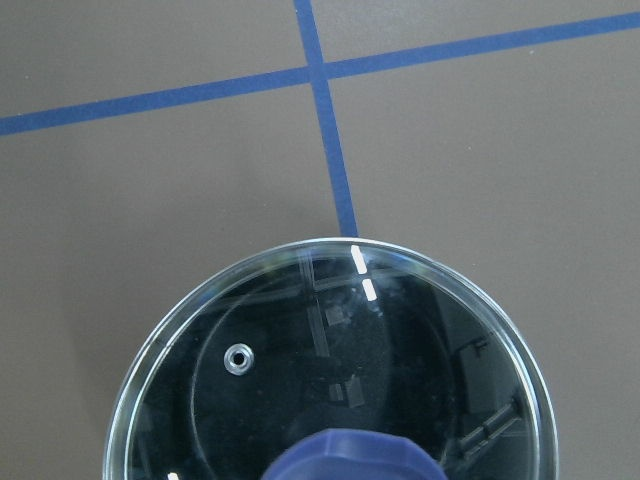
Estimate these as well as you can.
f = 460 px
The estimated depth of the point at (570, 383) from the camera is 27.9 cm.
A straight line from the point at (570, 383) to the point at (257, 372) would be 18.9 cm long.
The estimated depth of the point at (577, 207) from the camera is 28.3 cm.
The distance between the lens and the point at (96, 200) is 26.4 cm.
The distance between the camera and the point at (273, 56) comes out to 27.4 cm.
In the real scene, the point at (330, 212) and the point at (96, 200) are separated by 13.4 cm, point to point.
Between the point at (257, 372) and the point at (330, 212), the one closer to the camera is the point at (257, 372).
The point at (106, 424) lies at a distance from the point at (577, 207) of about 30.4 cm.
